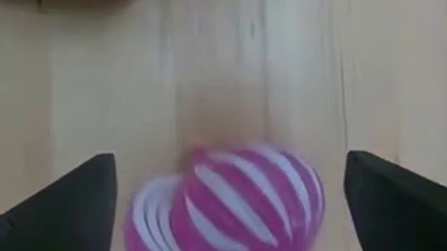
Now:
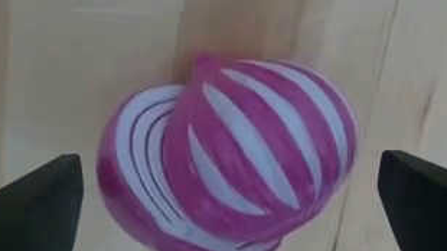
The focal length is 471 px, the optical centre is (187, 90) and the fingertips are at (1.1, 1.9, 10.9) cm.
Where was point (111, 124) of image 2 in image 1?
[130, 205]
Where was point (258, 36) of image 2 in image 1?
[238, 129]
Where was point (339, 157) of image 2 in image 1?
[303, 205]
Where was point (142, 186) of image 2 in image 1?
[157, 248]
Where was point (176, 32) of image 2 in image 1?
[175, 133]
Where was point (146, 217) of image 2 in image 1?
out of view
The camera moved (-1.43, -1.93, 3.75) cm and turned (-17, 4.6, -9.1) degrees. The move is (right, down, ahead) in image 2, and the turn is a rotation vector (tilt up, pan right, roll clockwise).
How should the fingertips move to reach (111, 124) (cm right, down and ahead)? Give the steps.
Same point in image 1: (130, 205)
Lens distortion: small
Without the rotation = (130, 205) rotated by (17, -4.6, 9.1) degrees = (87, 51)
Parallax in y = 51 − 124 = -73 px
Pixels from centre = 51 − 90 = -39 px
Depth = (focal length × move down − pixels from centre × move ahead) ÷ parallax = (471 × (-1.93) − (-39) × 3.75) ÷ (-73) = (-909.03 − (-146.25)) ÷ (-73) = -762.78 ÷ (-73) = 10.4 cm
Right of the camera = (x − centre x) × depth ÷ focal length = (111 − 187) × 10.4 ÷ 471 = -1.7 cm
Down from the camera = (y − centre y) × depth ÷ focal length = (124 − 90) × 10.4 ÷ 471 = 0.8 cm
Offset = (right, down, depth) − fingertips = (-1.7, 0.8, 10.4) − (1.1, 1.9, 10.9) = (-2.8, -1.1, -0.5) cm
Between the fingers? maybe
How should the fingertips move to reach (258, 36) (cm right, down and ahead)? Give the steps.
Same point in image 1: (238, 129)
Lens distortion: small
Without the rotation = (238, 129) rotated by (17, -4.6, 9.1) degrees = (205, -7)
Parallax in x = 205 − 258 = -53 px
Pixels from centre = 205 − 187 = 18 px
Depth = (focal length × move right − pixels from centre × move ahead) ÷ parallax = (471 × (-1.43) − 18 × 3.75) ÷ (-53) = (-673.53 − 67.5) ÷ (-53) = -741.03 ÷ (-53) = 14.0 cm
Right of the camera = (x − centre x) × depth ÷ focal length = (258 − 187) × 14.0 ÷ 471 = 2.1 cm
Down from the camera = (y − centre y) × depth ÷ focal length = (36 − 90) × 14.0 ÷ 471 = -1.6 cm
Offset = (right, down, depth) − fingertips = (2.1, -1.6, 14.0) − (1.1, 1.9, 10.9) = (1.0, -3.5, 3.1) cm
Between the fingers? no
